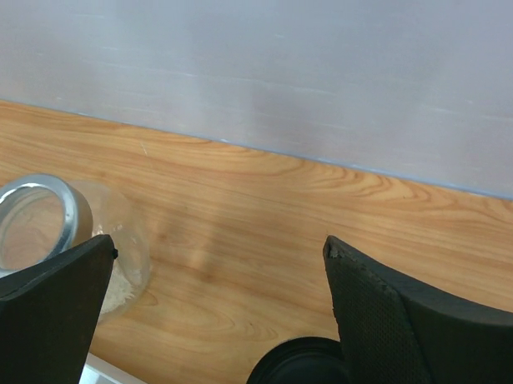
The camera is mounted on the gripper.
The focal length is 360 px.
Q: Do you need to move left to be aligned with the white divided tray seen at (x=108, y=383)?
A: yes
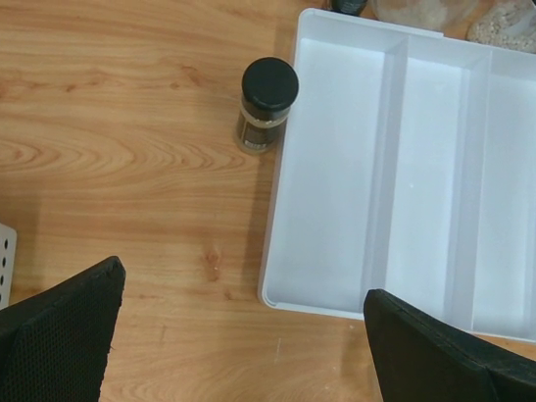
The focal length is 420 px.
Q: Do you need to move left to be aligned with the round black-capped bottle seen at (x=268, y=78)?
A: no
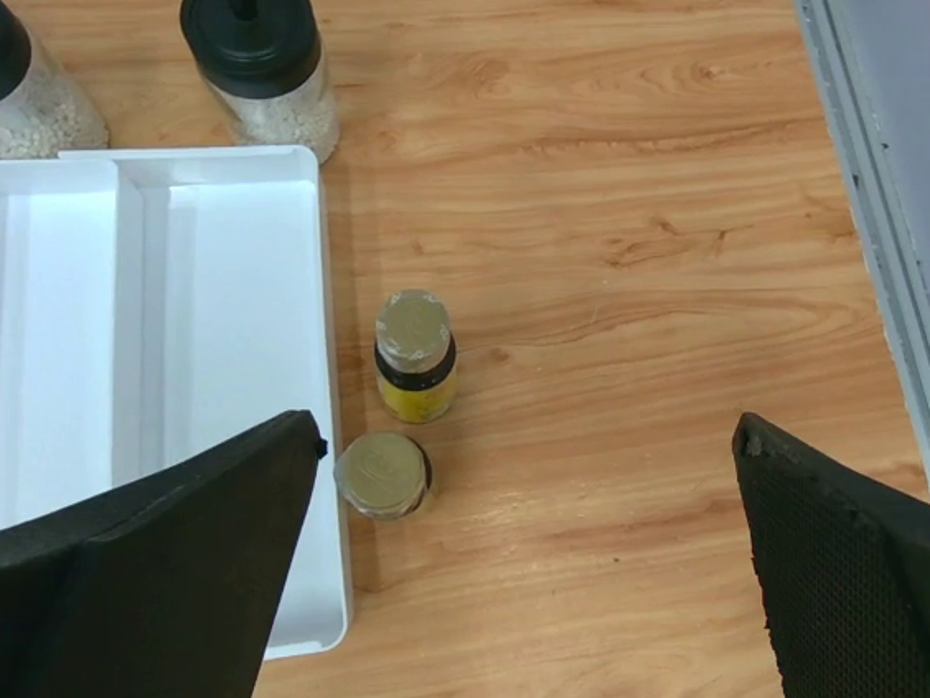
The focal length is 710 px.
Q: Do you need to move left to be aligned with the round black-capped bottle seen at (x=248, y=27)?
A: yes
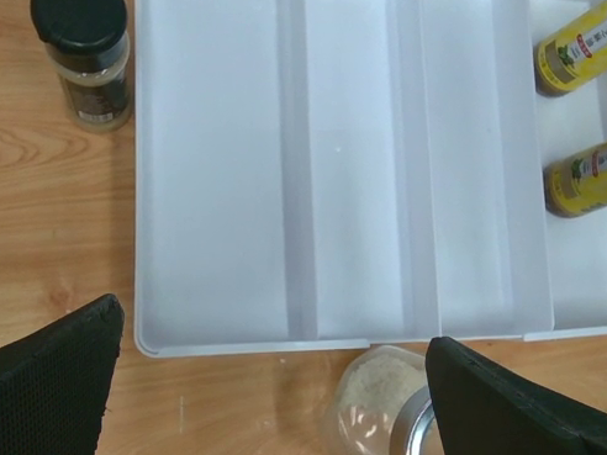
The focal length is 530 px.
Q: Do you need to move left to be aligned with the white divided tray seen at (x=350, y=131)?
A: no
